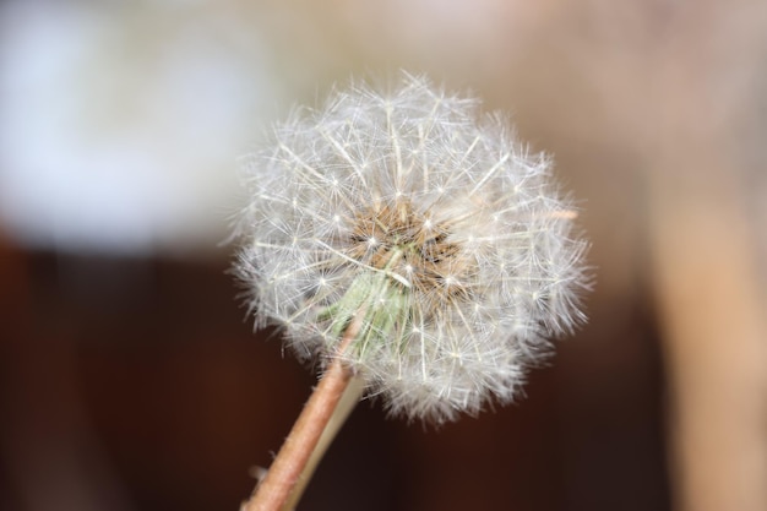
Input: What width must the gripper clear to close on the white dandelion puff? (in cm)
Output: My estimate is 4.1 cm.
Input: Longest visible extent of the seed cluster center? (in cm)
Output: 1.5 cm, roughly.
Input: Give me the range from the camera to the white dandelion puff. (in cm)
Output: Estimated at 13.0 cm.
